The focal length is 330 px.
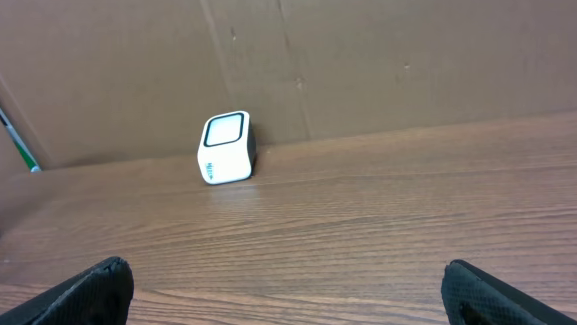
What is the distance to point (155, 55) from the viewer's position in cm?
65.9

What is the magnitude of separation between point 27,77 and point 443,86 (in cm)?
93.3

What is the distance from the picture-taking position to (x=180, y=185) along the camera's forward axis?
60.9cm

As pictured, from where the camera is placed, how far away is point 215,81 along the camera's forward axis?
65.2 centimetres

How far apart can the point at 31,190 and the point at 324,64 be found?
748 mm

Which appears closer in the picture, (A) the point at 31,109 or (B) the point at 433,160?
(B) the point at 433,160

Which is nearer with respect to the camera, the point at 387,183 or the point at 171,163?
the point at 387,183

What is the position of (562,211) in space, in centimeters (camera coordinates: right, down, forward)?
(28.7, 5.1, 33.7)

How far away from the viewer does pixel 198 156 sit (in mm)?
560

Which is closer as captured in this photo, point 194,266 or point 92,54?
point 194,266

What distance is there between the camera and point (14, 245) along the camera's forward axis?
0.546m

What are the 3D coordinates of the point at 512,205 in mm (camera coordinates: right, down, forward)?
(251, 48, 361)

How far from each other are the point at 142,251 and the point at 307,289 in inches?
9.84

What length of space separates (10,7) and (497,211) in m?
0.985

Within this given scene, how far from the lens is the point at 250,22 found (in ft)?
1.896

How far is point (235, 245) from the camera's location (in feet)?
1.355

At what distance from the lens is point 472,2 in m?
0.483
